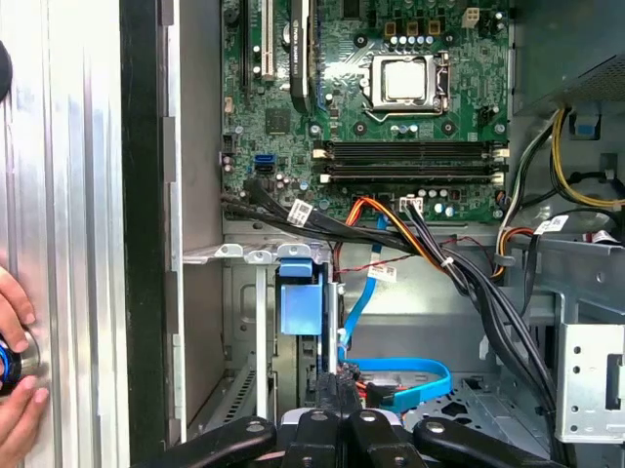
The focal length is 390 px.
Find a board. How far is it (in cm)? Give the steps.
Position in the image: (264, 124)
Endpoints: (225, 111), (507, 111)
Size in pixels = 507 - 225 = 282 px
Actual size: about 24.0 cm
Depth = focal length * actual size / size in pixels = 390 * 24.0 / 282 = 33.2 cm
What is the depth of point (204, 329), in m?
0.302
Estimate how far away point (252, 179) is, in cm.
29.4
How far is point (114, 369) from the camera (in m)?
0.373
